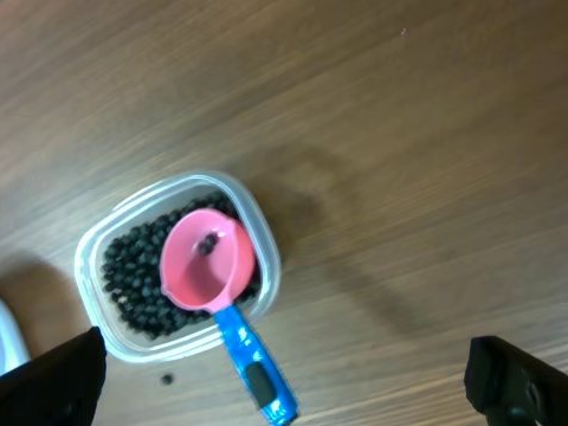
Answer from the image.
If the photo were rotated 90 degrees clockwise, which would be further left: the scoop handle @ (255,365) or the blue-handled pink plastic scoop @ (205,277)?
The scoop handle
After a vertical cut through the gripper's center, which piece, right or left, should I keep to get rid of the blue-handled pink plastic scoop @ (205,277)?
Right
